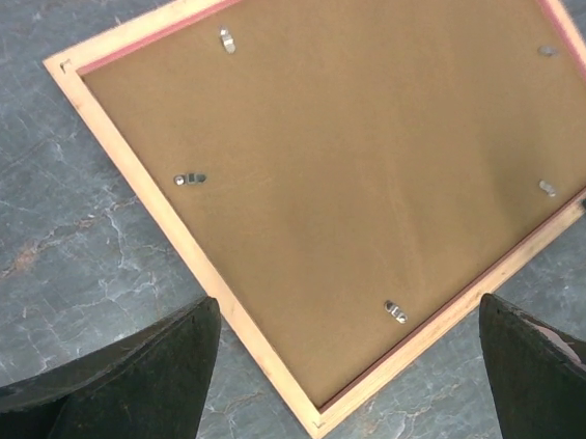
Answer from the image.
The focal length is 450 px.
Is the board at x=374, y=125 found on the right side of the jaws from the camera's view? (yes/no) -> yes
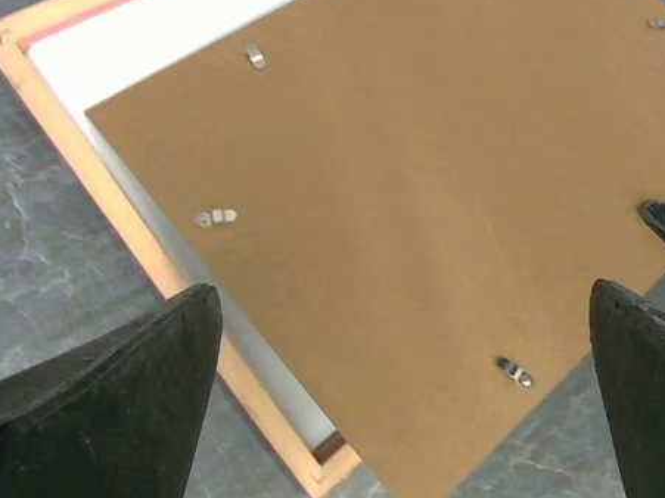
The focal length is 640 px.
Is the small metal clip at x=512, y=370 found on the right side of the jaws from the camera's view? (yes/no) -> yes
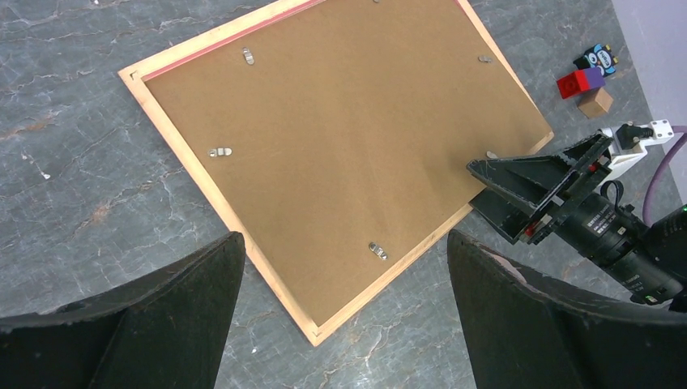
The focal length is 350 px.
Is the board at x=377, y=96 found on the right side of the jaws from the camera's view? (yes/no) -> yes
